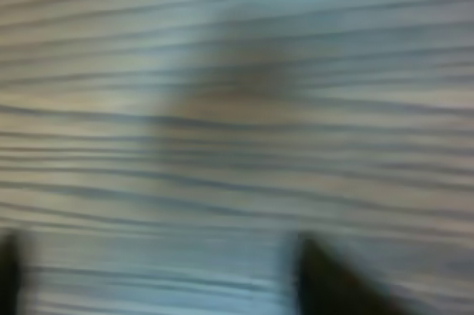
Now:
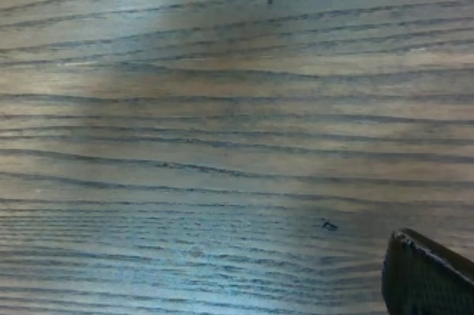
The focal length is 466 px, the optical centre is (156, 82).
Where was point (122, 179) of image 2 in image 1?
[244, 209]
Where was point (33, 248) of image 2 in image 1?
[146, 275]
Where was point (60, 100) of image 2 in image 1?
[186, 125]
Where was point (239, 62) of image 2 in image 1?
[377, 94]
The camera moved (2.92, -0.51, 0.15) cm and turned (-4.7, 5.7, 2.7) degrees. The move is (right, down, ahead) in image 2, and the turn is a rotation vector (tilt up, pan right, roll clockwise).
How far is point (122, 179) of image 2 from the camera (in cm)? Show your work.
Match in image 1: (244, 209)
Lens distortion: small
With the camera's turn undone = (244, 209) rotated by (4.7, -5.7, -2.7) degrees = (200, 164)
Shift in x = 200 - 122 = 78 px
Pixels from centre = 200 - 156 = 44 px
Depth = (focal length × move right - pixels from centre × move ahead) / shift = (466 × 2.92 - 44 × 0.15) / 78 = (1360.72 - 6.6) / 78 = 1354.12 / 78 = 17.4 cm
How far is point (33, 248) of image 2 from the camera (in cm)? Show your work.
Match in image 1: (146, 275)
Lens distortion: small
With the camera's turn undone = (146, 275) rotated by (4.7, -5.7, -2.7) degrees = (108, 234)
Shift in x = 108 - 33 = 75 px
Pixels from centre = 108 - 156 = -48 px
Depth = (focal length × move right - pixels from centre × move ahead) / shift = (466 × 2.92 - (-48) × 0.15) / 75 = (1360.72 - (-7.2)) / 75 = 1367.92 / 75 = 18.2 cm
